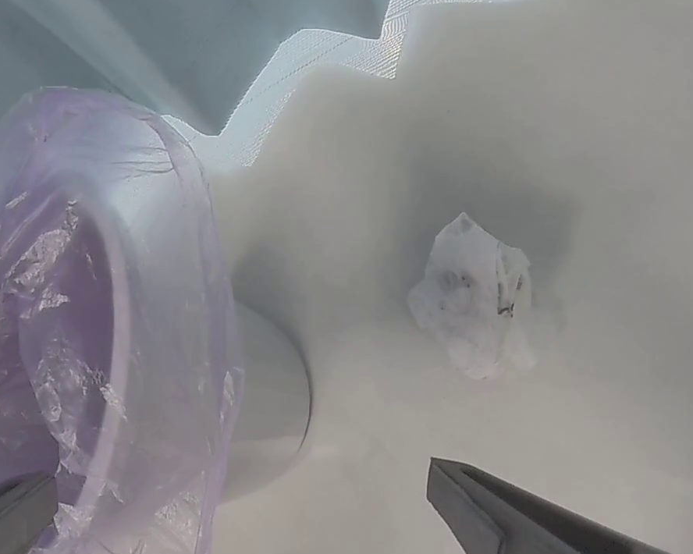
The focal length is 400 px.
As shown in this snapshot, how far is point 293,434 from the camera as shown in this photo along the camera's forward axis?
0.336 m

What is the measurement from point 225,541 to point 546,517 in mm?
375

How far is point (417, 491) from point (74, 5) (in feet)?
1.700

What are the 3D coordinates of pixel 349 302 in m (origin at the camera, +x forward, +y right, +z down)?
(0.380, 0.003, 0.023)

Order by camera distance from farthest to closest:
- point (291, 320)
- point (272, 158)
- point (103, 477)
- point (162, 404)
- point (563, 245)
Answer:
point (272, 158) > point (291, 320) > point (563, 245) > point (162, 404) > point (103, 477)

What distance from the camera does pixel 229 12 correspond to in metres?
0.399

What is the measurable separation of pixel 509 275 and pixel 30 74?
51.9 centimetres

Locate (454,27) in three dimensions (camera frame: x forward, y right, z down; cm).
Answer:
(44.4, 14.2, -29.5)

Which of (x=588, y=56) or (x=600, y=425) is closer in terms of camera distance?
(x=600, y=425)

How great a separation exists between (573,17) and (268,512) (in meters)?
0.608

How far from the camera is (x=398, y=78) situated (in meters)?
0.447

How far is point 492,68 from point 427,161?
137 millimetres

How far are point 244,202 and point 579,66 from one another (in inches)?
15.74

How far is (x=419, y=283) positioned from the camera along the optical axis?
1.193ft

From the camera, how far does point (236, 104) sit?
1.534 feet

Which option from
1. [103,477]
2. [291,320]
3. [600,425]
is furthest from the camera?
[291,320]

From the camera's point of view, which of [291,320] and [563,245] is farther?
[291,320]

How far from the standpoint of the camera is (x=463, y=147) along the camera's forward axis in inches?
15.46

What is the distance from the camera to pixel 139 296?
143 millimetres

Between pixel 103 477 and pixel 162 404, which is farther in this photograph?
pixel 162 404

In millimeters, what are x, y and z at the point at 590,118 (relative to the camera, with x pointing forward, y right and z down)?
(356, 240, -148)

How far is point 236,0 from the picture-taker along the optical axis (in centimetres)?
39.8

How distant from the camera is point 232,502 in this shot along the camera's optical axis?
13.69 inches
